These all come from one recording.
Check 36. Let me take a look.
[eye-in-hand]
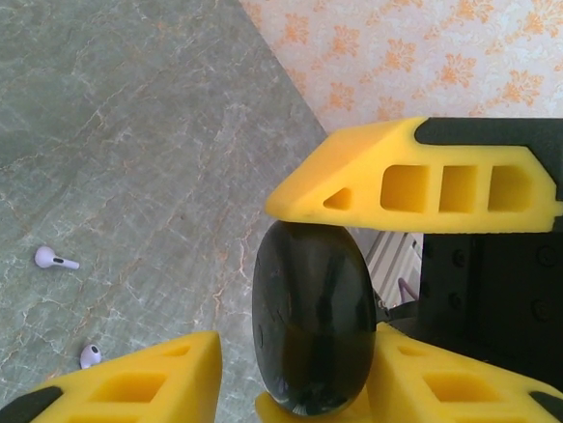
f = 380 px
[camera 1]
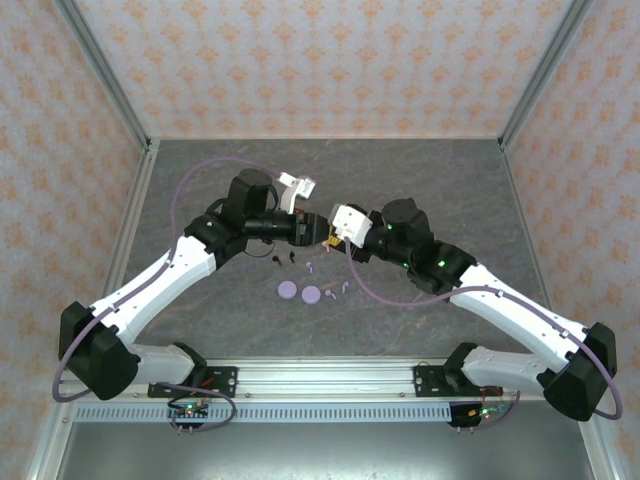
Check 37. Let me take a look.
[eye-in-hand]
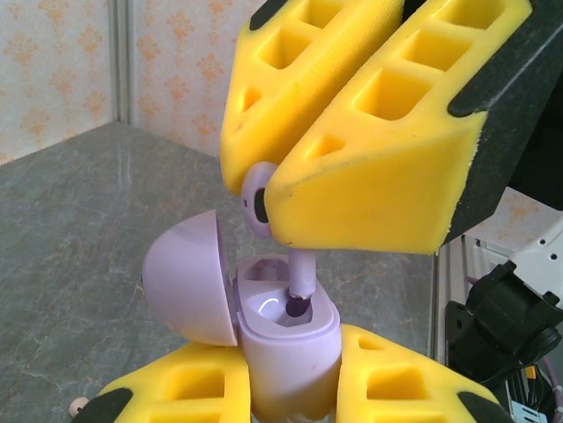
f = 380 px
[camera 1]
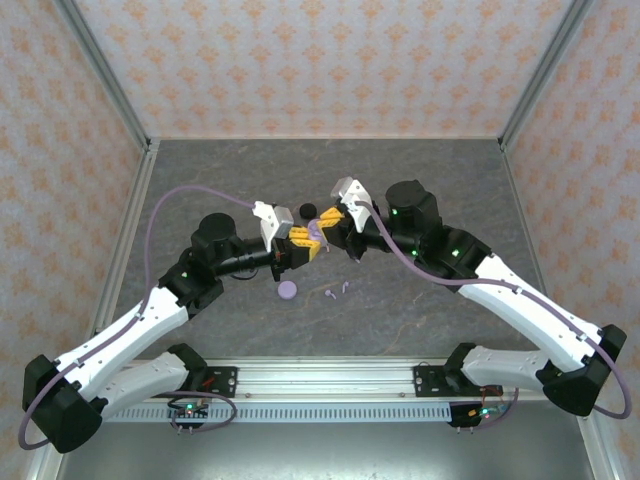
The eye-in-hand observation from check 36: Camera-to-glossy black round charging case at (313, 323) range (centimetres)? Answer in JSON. {"value_cm": 7.5}
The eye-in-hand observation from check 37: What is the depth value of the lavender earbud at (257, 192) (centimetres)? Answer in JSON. {"value_cm": 7.2}
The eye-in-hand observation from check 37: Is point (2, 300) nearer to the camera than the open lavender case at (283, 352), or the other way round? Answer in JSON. {"value": "open lavender case at (283, 352)"}
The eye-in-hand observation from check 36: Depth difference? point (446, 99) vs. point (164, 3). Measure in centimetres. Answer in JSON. {"value_cm": 10.0}
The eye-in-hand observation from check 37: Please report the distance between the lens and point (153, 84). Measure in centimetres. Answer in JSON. {"value_cm": 81.2}
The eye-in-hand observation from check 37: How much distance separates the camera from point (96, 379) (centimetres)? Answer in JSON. {"value_cm": 37.0}
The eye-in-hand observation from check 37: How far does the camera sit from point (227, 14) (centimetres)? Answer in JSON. {"value_cm": 68.6}
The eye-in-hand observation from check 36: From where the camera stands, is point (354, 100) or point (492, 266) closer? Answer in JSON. {"value": "point (492, 266)"}
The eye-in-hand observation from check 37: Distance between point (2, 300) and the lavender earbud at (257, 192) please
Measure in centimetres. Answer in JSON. {"value_cm": 47.0}
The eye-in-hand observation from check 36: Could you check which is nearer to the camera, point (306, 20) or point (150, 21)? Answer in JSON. {"value": "point (150, 21)"}
